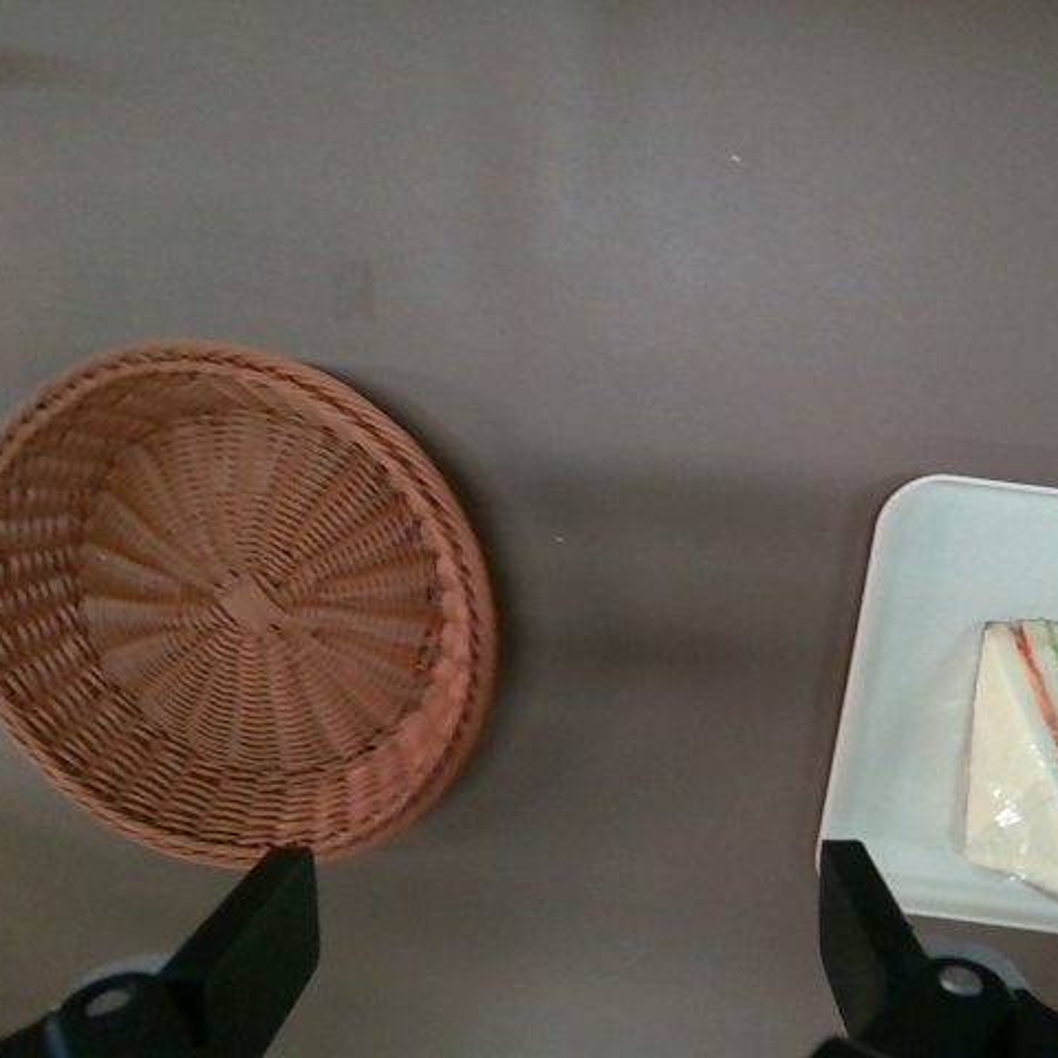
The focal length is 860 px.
Input: If someone wrote a minus sign in front of their answer for the length of the sandwich minus the length of the basket near [230, 627], did they err?
Output: no
Input: Held up at the same distance, which would hide a smaller area of the wall behind it, the sandwich or the basket near [230, 627]?
Output: the sandwich
Input: When the sandwich is dragged toward the photo's centre, which side of it trails, left or right?
Output: right
Input: Swinging the camera left or right would put the sandwich farther from the centre of view. Which is it?
Output: left
